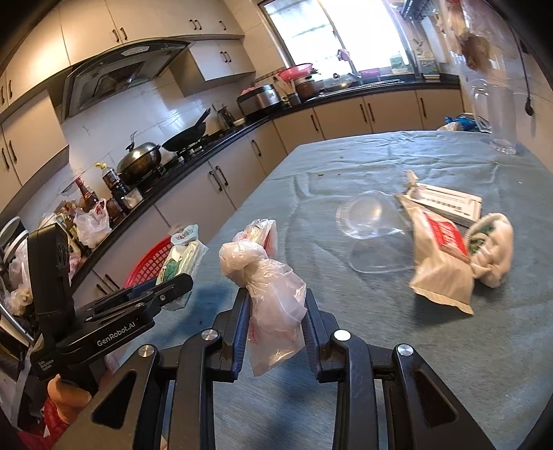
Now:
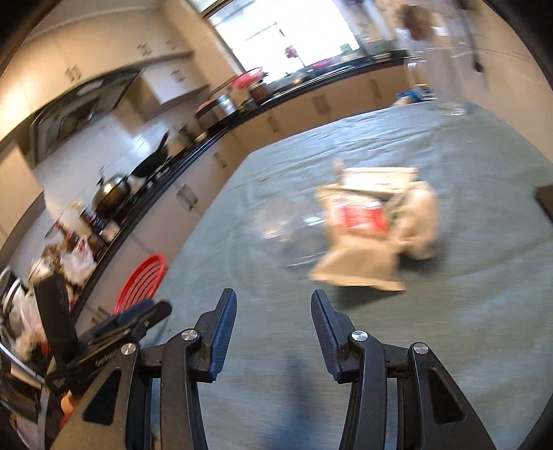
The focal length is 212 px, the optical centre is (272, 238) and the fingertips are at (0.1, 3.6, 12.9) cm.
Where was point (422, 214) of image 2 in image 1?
[504, 244]
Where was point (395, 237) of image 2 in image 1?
[477, 262]
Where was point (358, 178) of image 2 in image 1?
[431, 195]
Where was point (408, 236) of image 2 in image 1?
[489, 263]
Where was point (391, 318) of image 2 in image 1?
[461, 339]
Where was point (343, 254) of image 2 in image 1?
[438, 271]
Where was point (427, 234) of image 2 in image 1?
[504, 264]
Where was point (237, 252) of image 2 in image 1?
[293, 246]
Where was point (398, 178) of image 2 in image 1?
[467, 204]
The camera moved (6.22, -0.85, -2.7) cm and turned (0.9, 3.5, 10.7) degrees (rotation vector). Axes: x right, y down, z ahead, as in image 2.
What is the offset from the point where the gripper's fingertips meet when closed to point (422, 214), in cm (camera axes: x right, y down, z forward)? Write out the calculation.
Same point in image 1: (504, 244)
Lens distortion: too large to triangulate
Depth by eye ≈ 12.4 cm
Right of the camera ≈ 10.7 cm
Down from the camera ≈ -1.8 cm
Offset = (right, down, depth) - fingertips = (10.7, -1.8, 12.4) - (0.1, 3.6, 12.9) = (10.6, -5.4, -0.5) cm
If I closed now, would that point be between the fingertips? no
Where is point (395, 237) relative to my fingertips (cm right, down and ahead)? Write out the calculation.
Same point in image 1: (477, 262)
Lens distortion: too large to triangulate
Depth by eye ≈ 14.1 cm
Right of the camera ≈ 9.3 cm
Down from the camera ≈ -0.1 cm
Offset = (right, down, depth) - fingertips = (9.3, -0.1, 14.1) - (0.1, 3.6, 12.9) = (9.2, -3.7, 1.2) cm
If I closed now, would that point be between the fingertips? no
